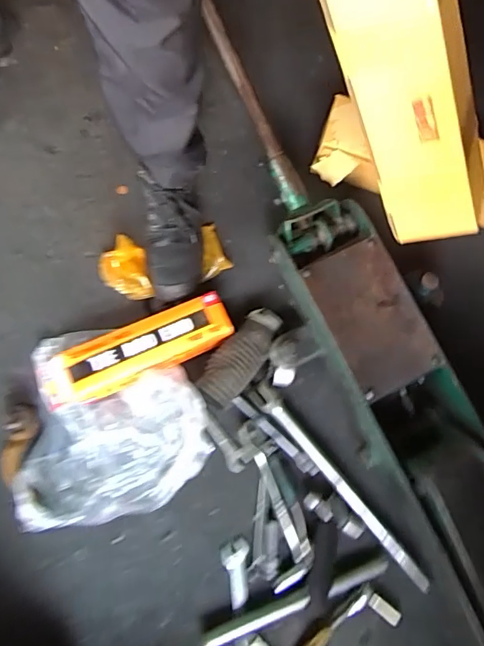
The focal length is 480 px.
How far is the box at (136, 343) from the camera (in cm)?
82.0
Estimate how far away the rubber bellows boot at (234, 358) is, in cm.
81.9
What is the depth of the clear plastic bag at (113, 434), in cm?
80.4
